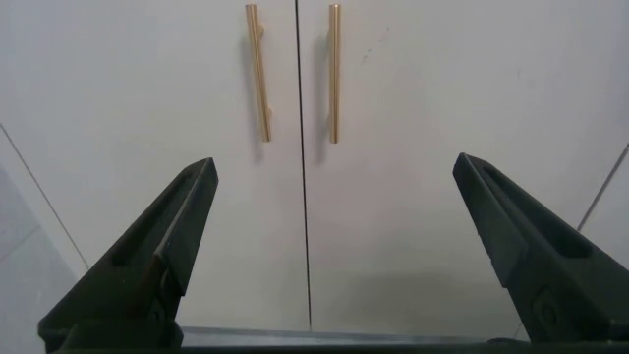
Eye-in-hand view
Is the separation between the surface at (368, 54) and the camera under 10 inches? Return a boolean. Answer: False
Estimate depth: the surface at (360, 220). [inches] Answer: 19.1 inches.
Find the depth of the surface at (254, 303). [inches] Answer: 24.3 inches.
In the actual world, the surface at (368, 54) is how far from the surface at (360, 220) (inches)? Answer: 9.6 inches.
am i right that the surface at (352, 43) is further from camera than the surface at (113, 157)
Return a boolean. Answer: False
